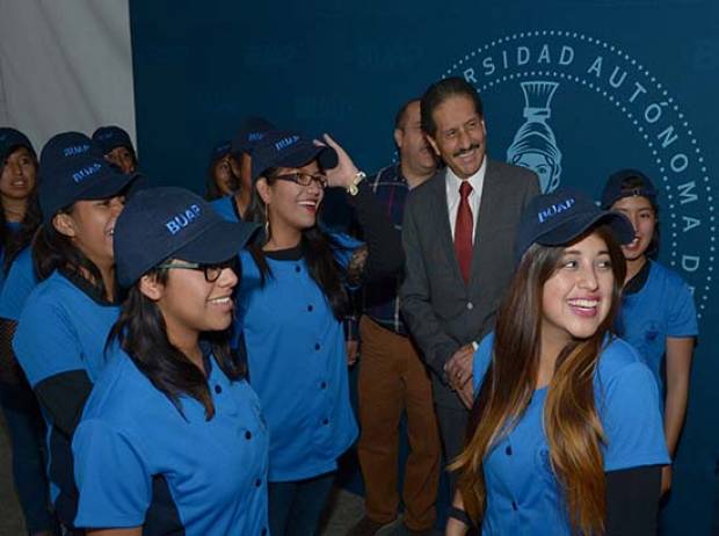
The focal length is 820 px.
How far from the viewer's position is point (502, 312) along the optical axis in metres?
1.78

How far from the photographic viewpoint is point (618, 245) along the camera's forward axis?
1.70 m

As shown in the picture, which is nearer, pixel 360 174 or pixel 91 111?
pixel 360 174

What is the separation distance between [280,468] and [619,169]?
5.34 feet

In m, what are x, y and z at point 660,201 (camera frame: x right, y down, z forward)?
(1.09, -0.24, 2.97)

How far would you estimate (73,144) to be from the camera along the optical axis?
2.47 m

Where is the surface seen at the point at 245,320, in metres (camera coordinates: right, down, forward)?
(-0.36, 0.16, 2.56)

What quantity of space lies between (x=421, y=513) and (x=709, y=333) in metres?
1.47

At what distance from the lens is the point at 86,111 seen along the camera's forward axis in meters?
4.96

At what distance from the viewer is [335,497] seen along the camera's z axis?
4.02 m

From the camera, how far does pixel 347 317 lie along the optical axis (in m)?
2.94

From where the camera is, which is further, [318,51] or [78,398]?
[318,51]

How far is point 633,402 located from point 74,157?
5.45ft

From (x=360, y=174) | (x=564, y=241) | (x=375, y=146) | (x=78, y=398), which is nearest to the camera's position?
(x=564, y=241)

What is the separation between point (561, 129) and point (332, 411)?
1397 millimetres

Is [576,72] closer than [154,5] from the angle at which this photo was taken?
Yes

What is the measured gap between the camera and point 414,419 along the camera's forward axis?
358 cm

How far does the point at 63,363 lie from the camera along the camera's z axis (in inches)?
78.6

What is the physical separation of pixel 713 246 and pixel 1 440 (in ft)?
12.8

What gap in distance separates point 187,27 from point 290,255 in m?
2.22

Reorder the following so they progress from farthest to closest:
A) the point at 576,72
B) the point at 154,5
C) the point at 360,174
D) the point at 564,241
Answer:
the point at 154,5 > the point at 576,72 > the point at 360,174 > the point at 564,241

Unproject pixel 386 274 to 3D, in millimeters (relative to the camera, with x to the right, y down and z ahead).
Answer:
(89, 21, 2678)

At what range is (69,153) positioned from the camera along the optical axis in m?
2.40
